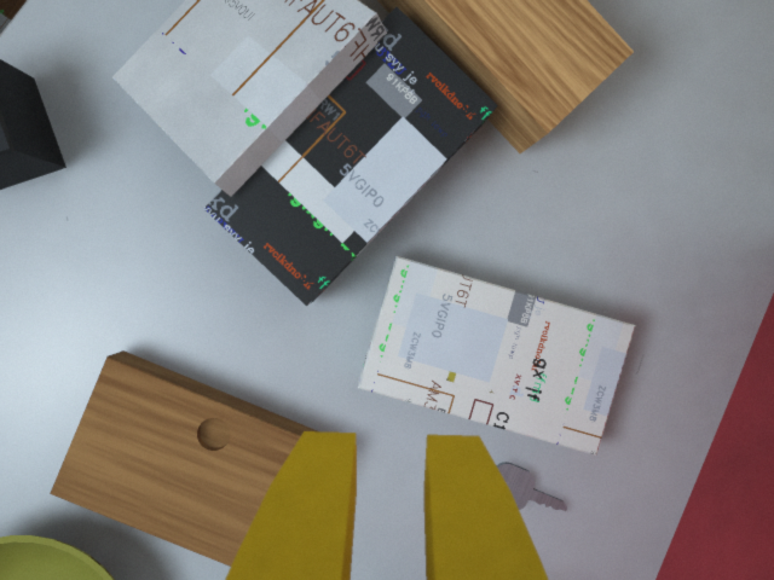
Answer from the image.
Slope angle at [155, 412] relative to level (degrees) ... 0
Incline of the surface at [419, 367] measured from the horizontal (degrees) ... 0
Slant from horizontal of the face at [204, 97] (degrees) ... 30
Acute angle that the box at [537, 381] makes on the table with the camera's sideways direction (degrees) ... 16
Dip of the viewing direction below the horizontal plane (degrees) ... 87
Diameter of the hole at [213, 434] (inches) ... 0.6
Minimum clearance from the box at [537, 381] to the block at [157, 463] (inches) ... 1.2
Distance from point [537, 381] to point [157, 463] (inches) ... 6.8
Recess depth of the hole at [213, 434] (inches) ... 0.2
